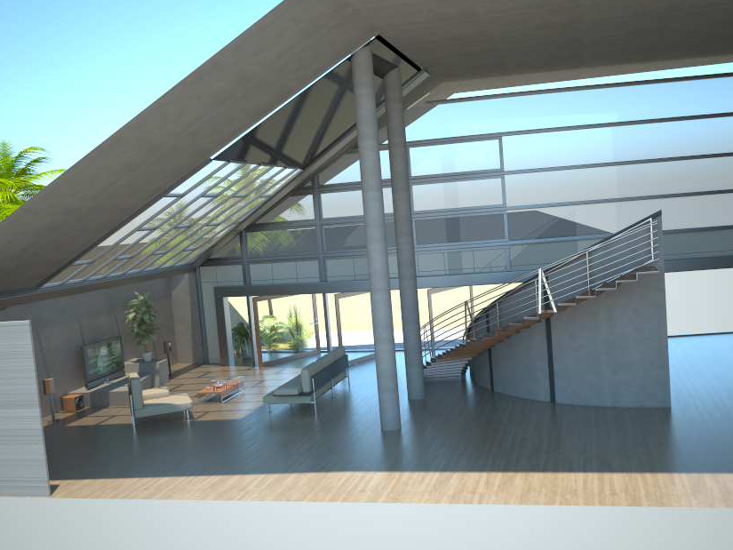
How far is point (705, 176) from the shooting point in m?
19.2

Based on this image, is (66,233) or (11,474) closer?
(11,474)

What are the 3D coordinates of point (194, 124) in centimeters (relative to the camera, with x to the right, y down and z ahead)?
(-279, -243, 1287)

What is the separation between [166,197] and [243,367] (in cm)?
787

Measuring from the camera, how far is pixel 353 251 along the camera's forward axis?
20988mm

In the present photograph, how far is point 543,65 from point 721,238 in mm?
6229

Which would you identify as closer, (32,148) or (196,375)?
(196,375)

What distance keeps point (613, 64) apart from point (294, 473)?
12629 mm

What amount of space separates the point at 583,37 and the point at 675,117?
16.2 feet

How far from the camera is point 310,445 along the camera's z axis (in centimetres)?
1392

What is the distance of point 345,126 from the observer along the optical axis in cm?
1818

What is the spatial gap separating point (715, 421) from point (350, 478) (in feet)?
20.8

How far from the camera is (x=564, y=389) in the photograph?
49.9 ft

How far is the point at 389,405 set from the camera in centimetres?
1441

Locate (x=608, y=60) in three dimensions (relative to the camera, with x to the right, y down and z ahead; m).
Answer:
(5.67, -5.02, 18.36)

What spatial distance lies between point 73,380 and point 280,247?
6.32m

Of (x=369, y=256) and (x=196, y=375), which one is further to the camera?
(x=196, y=375)

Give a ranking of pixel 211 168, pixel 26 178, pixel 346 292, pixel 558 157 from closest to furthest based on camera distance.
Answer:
pixel 211 168, pixel 558 157, pixel 346 292, pixel 26 178

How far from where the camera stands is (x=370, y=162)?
14.1 metres

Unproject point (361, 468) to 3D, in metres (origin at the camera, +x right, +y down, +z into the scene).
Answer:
(-0.08, 3.05, 12.40)

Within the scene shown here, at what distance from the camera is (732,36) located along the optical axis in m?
16.5

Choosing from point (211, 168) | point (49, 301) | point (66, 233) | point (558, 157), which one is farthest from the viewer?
point (558, 157)

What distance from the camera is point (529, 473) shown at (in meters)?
11.5
